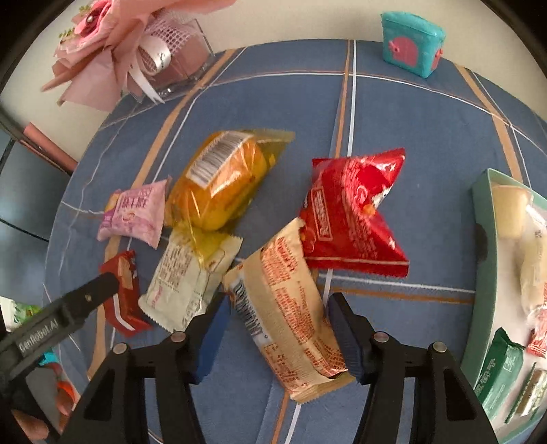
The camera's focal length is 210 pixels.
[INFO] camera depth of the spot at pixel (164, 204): 5.9 inches
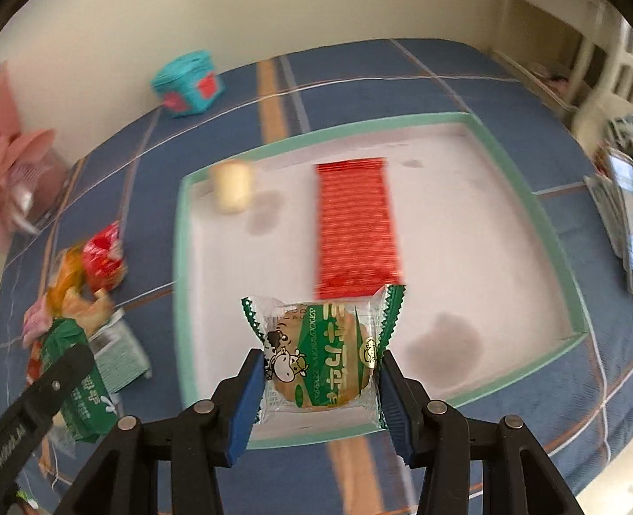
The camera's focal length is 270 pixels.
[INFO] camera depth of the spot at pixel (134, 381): 7.1 inches
